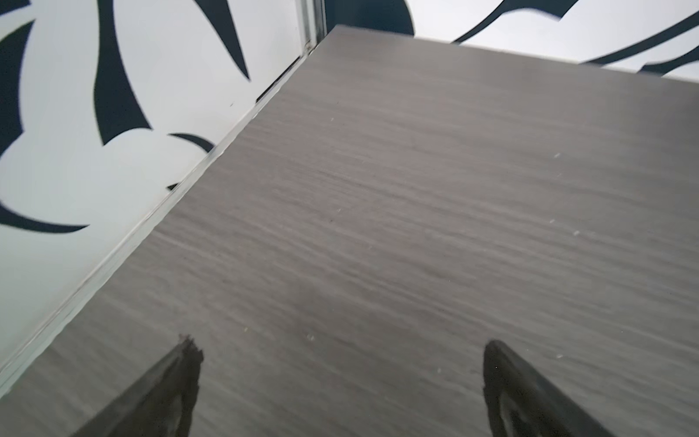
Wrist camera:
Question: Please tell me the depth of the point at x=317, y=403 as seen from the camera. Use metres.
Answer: Approximately 0.156 m

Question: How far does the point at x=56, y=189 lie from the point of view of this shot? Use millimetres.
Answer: Approximately 209 mm

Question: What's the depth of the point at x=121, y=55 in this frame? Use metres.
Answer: Approximately 0.217 m

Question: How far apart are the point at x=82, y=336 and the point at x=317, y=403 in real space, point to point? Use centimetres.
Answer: Approximately 14.6 cm

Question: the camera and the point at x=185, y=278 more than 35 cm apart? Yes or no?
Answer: No

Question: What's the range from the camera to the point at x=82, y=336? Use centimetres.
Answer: Approximately 17.4 cm

